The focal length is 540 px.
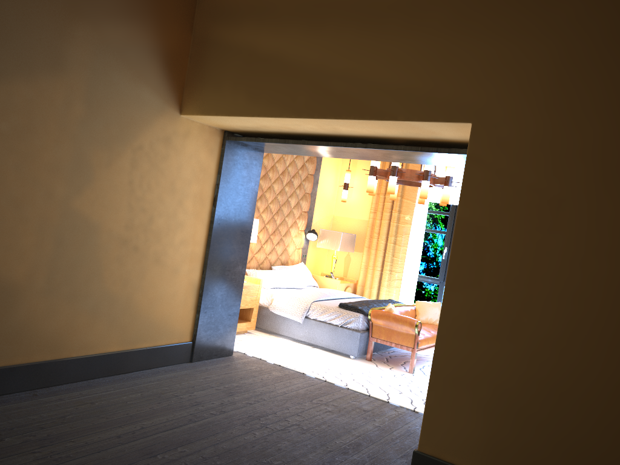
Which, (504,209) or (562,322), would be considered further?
(504,209)

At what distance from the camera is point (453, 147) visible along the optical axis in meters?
4.06

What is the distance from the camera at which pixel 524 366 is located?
2969mm

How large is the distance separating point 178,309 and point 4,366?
5.09ft

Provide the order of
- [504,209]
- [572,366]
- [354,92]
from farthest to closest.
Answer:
[354,92] → [504,209] → [572,366]

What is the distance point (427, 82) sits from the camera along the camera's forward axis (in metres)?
3.37

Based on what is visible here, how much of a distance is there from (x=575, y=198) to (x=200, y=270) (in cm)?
329

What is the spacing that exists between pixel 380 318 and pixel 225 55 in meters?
3.32

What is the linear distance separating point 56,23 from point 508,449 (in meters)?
3.85

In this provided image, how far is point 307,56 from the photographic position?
3.88 m

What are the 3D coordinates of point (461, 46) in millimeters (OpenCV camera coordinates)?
(923, -1198, 3267)

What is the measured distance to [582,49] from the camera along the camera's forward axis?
290 centimetres

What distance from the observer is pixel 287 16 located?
13.1 feet

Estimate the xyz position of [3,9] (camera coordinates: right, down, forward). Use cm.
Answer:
(-186, -142, 326)

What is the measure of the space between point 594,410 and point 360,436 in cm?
165

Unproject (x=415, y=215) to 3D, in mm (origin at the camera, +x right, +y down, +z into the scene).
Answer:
(1621, -431, 8285)

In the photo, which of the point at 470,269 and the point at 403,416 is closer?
the point at 470,269

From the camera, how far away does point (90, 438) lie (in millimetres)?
3174

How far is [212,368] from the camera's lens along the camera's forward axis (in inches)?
196

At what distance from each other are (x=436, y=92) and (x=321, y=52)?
3.11 ft

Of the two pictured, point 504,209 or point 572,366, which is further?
point 504,209

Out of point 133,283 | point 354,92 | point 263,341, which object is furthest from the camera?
point 263,341

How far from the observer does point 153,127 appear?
170 inches
